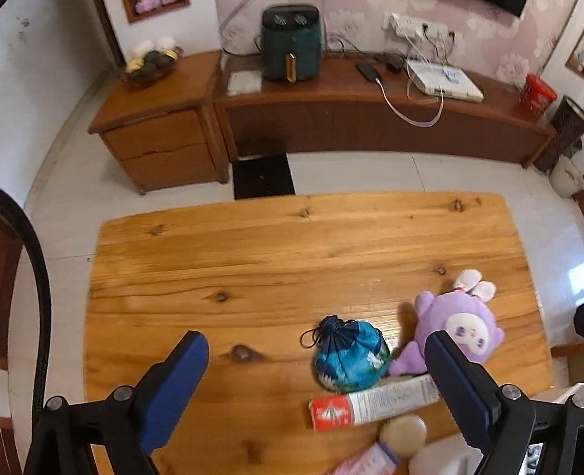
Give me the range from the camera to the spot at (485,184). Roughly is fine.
Approx. 112 centimeters.
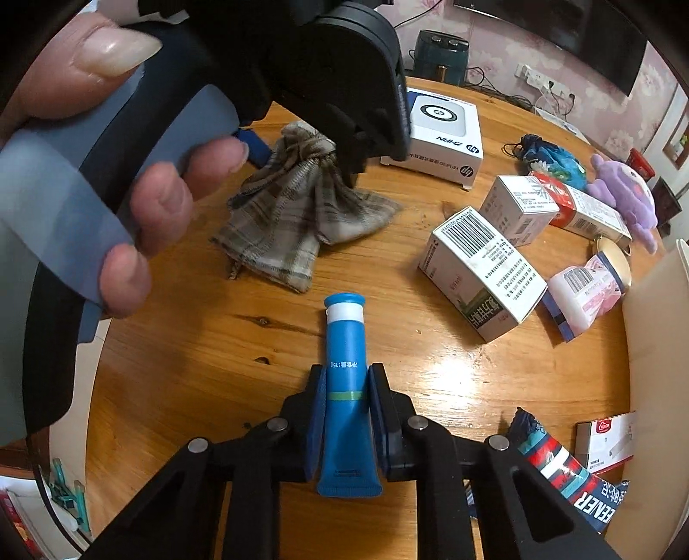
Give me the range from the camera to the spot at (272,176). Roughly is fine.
Approx. 16 centimeters.
